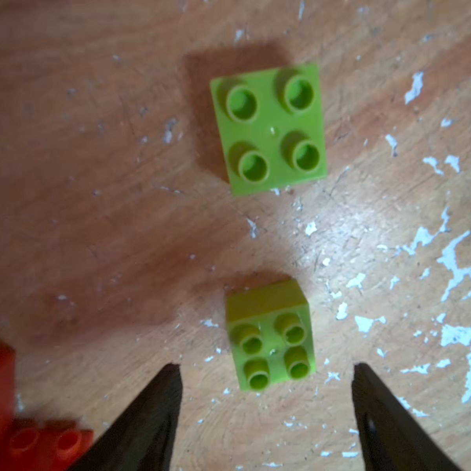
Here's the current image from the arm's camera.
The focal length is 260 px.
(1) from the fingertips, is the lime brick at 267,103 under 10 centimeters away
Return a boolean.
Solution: true
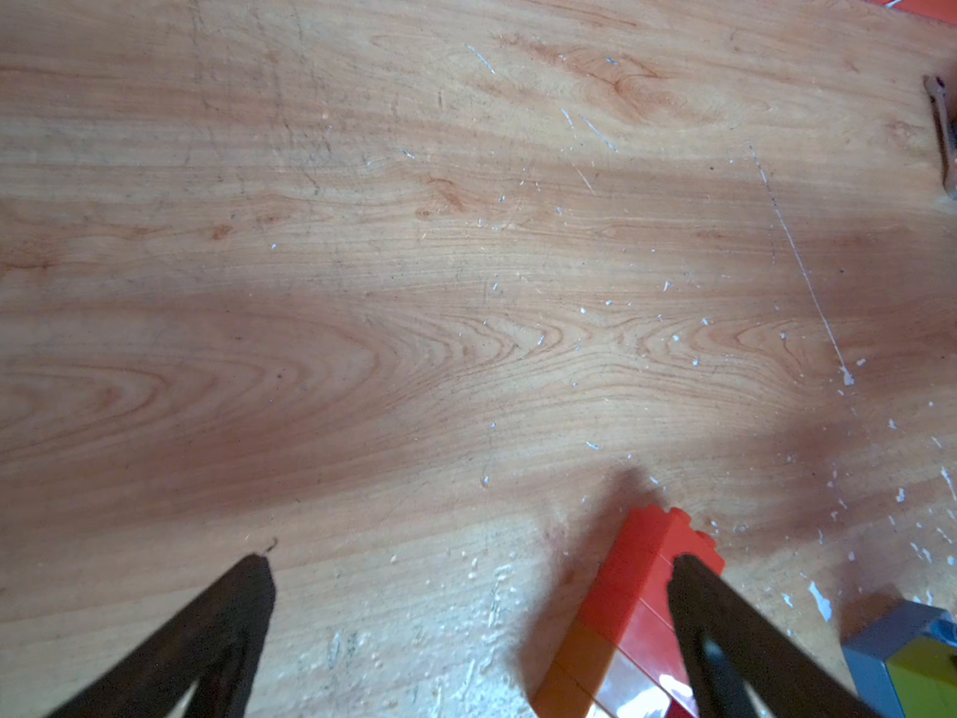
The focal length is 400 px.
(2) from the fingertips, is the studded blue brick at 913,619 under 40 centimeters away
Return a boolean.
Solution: true
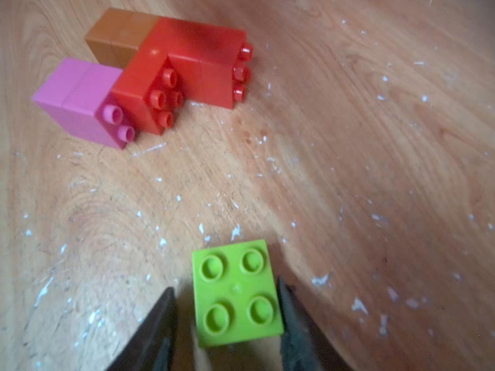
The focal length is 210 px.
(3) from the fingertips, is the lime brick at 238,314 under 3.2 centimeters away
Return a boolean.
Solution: true
